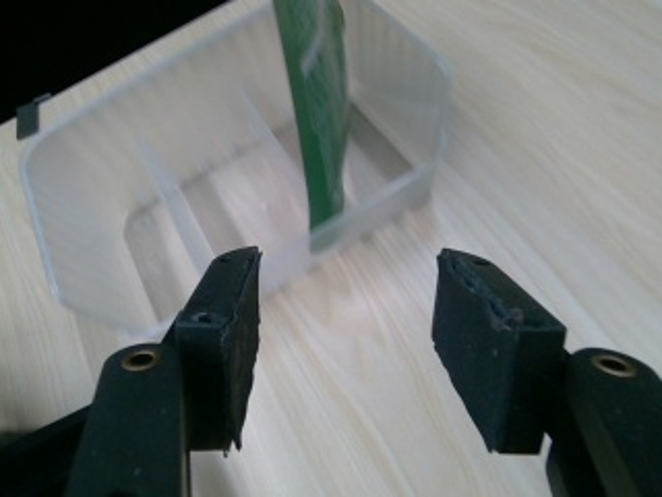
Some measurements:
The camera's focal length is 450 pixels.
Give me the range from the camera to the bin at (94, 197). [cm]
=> It's roughly 31.1 centimetres from the lens.
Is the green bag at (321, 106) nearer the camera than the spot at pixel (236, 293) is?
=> nope
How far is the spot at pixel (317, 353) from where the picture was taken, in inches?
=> 10.9 inches or so.
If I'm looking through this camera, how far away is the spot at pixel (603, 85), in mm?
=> It's 339 millimetres away.
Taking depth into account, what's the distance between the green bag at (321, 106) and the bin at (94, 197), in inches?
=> Somewhere around 7.5 inches.
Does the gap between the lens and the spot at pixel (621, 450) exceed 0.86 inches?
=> yep
